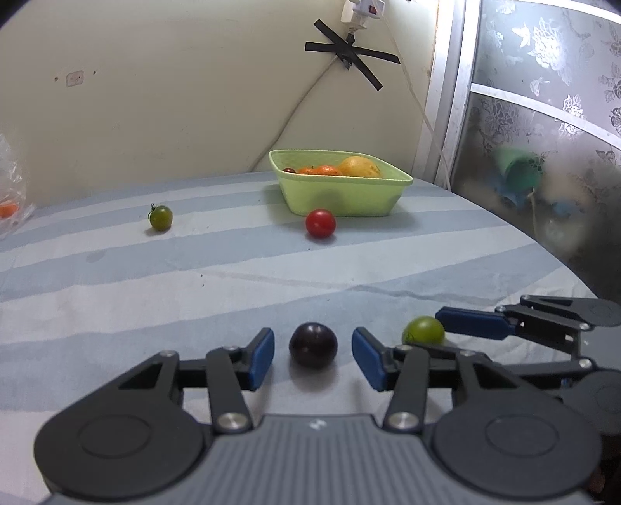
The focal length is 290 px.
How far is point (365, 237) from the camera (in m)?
0.305
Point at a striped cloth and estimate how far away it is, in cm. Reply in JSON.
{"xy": [271, 280], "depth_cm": 22.9}
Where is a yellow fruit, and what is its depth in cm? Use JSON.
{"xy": [358, 166], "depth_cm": 34.6}
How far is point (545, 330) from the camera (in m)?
0.132
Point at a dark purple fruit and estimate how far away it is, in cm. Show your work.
Position in the image: (312, 345)
Edges: (290, 338), (335, 353)
Apparent span = √((335 - 290)² + (353 - 338)²) = 47 px
True span ≈ 2.7 cm
Depth = focal length · true span / apparent span = 290 · 2.7 / 47 = 16.7 cm
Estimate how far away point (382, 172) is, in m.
0.408
